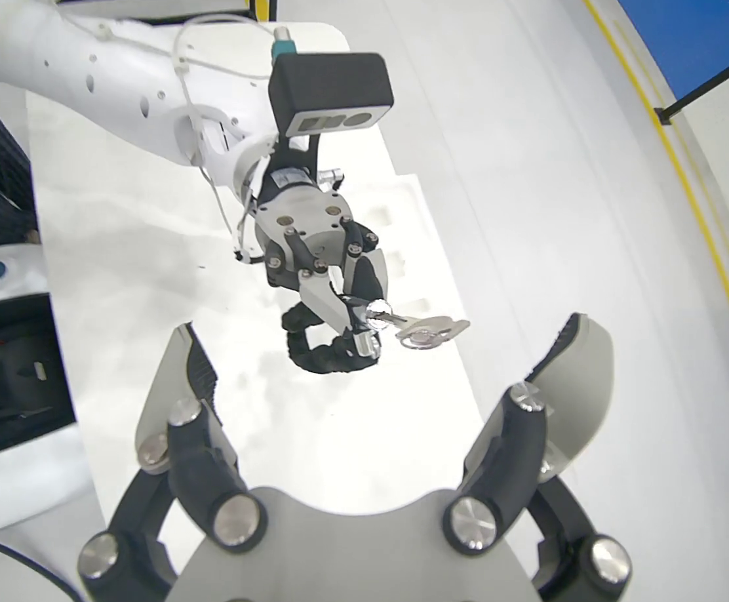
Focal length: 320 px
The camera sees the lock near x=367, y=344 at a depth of 21.3 cm.
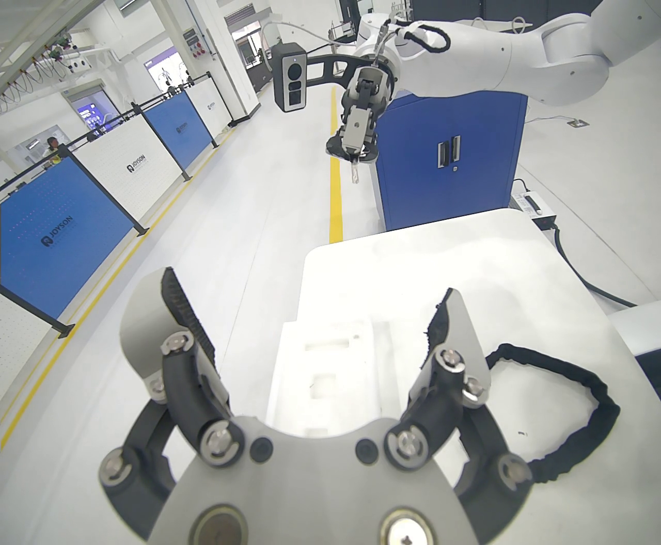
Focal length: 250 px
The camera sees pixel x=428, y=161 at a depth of 108.0 cm.
